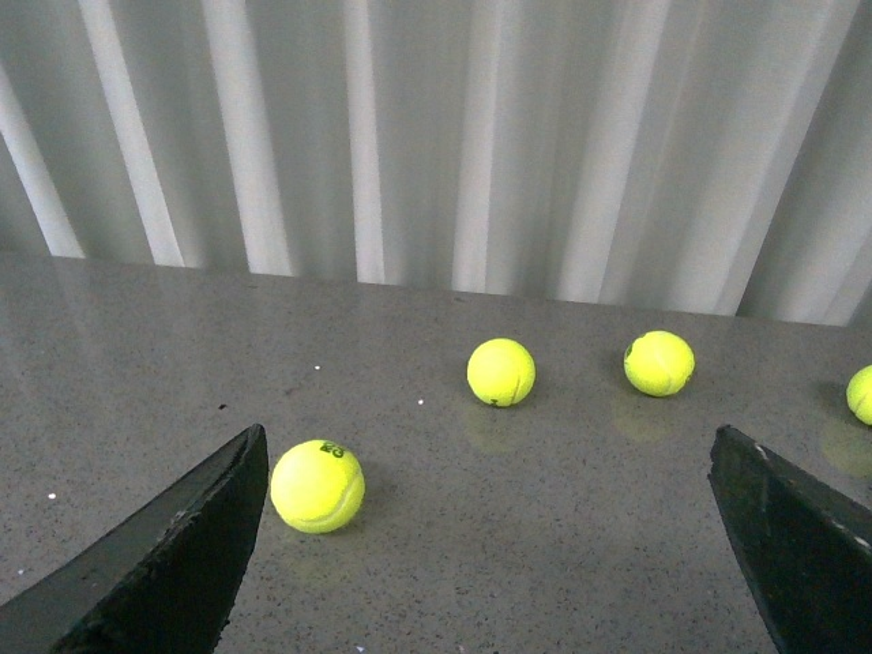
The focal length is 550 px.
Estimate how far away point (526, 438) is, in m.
0.509
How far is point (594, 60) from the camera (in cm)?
60.4
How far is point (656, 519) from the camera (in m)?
0.434
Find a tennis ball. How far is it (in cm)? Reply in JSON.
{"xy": [316, 485], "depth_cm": 38.0}
